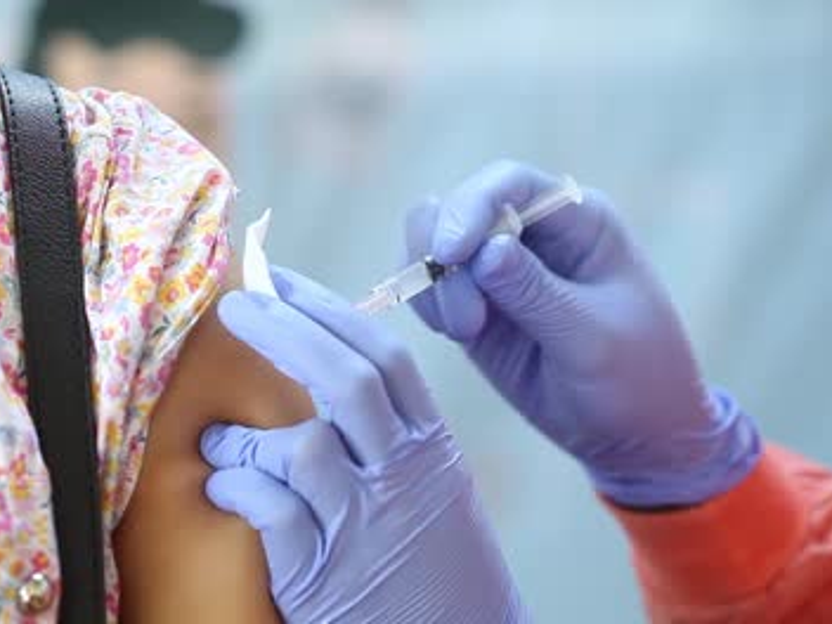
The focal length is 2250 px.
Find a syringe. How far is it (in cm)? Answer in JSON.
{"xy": [438, 270], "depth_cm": 102.8}
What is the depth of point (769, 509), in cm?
112.1
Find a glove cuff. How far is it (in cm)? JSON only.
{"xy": [691, 464], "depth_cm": 110.9}
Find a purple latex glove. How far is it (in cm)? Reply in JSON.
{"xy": [582, 339], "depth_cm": 106.2}
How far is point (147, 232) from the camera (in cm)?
85.3
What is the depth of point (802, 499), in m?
1.142
